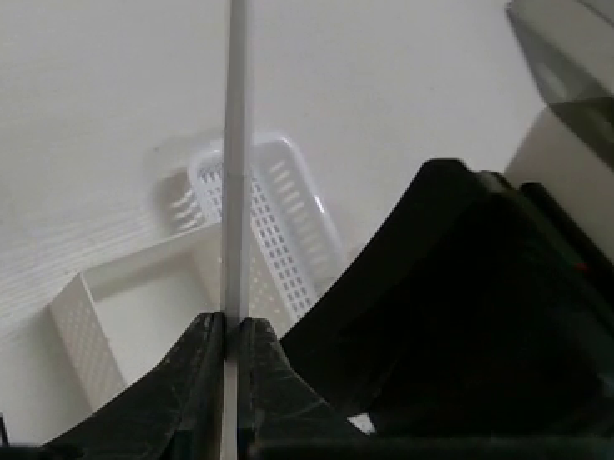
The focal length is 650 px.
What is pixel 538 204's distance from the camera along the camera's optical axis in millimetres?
175

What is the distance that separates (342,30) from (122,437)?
636 millimetres

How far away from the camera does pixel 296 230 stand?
560 mm

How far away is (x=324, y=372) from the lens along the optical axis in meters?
0.187

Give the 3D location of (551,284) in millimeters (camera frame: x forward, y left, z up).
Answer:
(156, -57, -13)

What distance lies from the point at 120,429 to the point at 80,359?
14.40 inches

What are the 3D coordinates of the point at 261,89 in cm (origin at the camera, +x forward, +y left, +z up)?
(59.3, 4.2, 12.7)

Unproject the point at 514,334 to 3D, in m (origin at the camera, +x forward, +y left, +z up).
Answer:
(0.159, -0.049, -0.025)

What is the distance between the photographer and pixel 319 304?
189 millimetres

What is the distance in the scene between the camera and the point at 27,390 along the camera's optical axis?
0.419 m

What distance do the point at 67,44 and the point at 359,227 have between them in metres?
0.294

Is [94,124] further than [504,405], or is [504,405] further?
[94,124]

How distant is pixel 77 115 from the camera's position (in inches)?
19.44

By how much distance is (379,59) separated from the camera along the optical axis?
26.93 inches

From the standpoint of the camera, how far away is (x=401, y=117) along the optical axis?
67.6 cm

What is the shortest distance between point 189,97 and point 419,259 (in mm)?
417

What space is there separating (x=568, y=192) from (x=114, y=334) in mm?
363

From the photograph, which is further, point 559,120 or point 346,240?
point 346,240

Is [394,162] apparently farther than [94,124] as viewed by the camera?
Yes

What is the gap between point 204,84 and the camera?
0.563 m

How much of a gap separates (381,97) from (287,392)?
0.598m

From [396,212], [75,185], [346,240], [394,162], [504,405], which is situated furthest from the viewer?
[394,162]

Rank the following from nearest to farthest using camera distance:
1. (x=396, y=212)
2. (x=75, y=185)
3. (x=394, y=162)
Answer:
1. (x=396, y=212)
2. (x=75, y=185)
3. (x=394, y=162)
